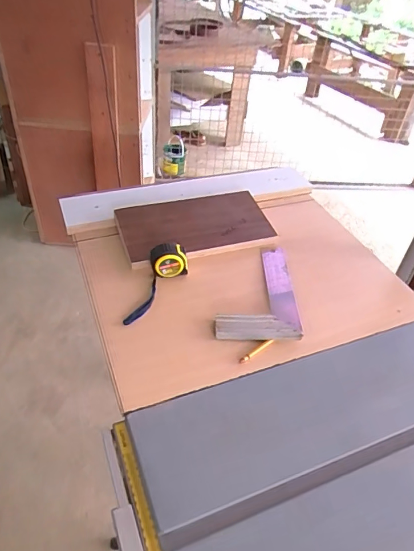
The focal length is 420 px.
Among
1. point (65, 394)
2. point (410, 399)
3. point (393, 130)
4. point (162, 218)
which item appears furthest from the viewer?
point (393, 130)

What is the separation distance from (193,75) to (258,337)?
237.7 centimetres

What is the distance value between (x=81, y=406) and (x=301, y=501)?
1178 millimetres

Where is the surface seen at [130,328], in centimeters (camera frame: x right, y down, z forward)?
(-12.2, 8.5, 66.2)

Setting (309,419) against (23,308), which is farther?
(23,308)

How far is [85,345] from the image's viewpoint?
1.672 meters

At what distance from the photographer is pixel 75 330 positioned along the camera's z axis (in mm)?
1733

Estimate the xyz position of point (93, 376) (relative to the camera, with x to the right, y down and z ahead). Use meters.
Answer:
(-0.410, 0.367, 1.508)

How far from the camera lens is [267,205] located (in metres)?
0.966

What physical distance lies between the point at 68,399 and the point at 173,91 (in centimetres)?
207.9

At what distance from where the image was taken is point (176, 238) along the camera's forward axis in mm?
790

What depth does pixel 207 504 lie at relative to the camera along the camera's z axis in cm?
47.8

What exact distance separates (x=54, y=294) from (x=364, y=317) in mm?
1481

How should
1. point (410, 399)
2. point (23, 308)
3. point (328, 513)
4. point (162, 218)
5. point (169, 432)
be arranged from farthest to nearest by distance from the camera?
1. point (23, 308)
2. point (162, 218)
3. point (410, 399)
4. point (169, 432)
5. point (328, 513)

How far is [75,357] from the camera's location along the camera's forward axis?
5.303 feet

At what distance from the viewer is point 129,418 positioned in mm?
548

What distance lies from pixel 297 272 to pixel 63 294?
1.319m

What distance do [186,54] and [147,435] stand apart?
7.805ft

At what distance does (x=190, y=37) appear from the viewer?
7.365 ft

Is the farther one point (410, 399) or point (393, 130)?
point (393, 130)

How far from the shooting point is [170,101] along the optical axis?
8.995 ft

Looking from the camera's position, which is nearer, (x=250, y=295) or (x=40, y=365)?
(x=250, y=295)

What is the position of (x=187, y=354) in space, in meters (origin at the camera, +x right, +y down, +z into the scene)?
(-0.029, 0.118, 0.622)
